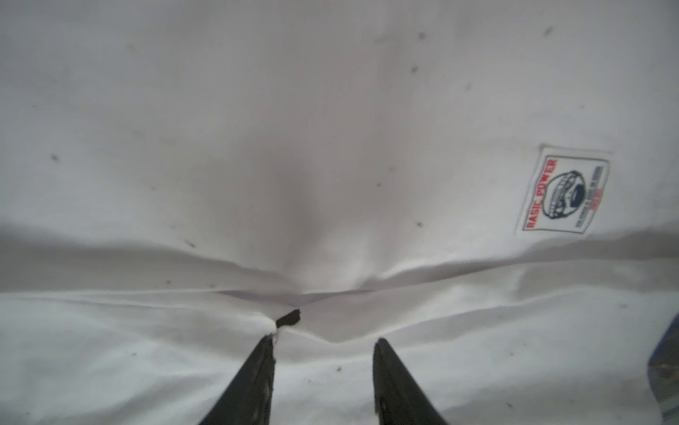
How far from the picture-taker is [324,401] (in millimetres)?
147

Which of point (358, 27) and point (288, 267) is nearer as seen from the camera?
point (358, 27)

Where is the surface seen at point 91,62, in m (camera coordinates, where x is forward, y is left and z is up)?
(0.090, 0.089, 0.054)

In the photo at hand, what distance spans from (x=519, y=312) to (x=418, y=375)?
6.7 cm

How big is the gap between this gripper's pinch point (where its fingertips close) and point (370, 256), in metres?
0.047

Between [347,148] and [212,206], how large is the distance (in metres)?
0.066

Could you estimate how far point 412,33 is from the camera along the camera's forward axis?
0.309 feet

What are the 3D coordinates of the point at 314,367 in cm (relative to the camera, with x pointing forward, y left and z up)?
(13.7, 0.7, -8.4)

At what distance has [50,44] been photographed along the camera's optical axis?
0.088 meters

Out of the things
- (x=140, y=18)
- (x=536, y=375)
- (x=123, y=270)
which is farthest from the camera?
(x=536, y=375)

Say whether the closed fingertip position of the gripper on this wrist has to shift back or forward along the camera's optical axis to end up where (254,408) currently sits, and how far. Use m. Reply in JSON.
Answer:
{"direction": "back", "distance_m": 0.026}

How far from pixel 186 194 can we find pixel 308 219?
56 mm

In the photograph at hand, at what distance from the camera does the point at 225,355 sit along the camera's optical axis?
12.8 centimetres

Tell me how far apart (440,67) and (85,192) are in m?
0.158

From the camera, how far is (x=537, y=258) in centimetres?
12.5

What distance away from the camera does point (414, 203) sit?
114 mm

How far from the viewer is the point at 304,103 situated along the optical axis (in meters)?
0.099

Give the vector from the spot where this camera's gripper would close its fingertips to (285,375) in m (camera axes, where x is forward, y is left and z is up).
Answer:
(0.043, 0.022, -0.038)

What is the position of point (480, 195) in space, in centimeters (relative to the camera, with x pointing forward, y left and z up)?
(11.4, -7.4, 0.8)

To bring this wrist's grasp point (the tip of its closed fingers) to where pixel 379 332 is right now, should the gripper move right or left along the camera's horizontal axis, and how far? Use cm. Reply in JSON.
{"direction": "right", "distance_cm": 3.0}

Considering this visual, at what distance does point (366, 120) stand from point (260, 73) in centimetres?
4.7

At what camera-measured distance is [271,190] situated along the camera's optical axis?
0.358 ft

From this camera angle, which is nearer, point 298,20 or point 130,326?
point 298,20

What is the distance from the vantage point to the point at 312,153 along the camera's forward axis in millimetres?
105

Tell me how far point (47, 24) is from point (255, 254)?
0.365ft

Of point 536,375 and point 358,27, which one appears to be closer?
point 358,27

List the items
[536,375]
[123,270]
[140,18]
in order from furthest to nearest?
1. [536,375]
2. [123,270]
3. [140,18]
